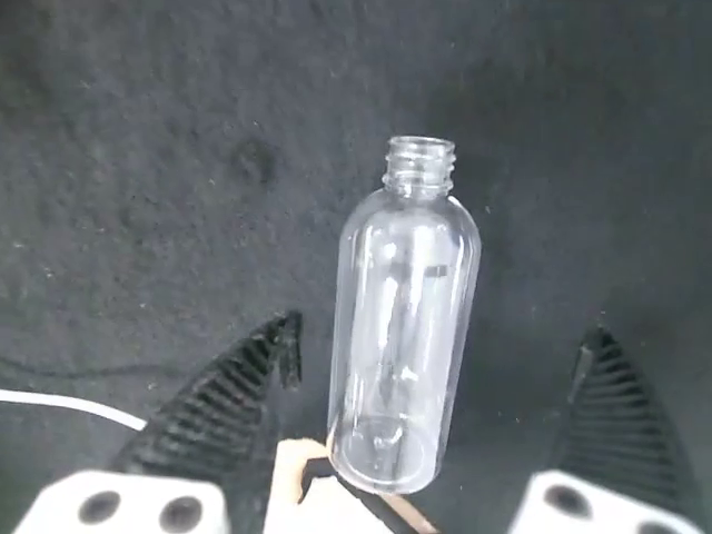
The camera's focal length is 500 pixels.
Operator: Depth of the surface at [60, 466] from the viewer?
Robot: 21.1 centimetres.
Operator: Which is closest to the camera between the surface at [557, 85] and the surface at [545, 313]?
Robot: The surface at [557, 85].
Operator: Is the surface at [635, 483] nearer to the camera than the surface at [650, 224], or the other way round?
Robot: The surface at [635, 483].
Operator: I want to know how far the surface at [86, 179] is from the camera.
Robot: 16.7 centimetres.
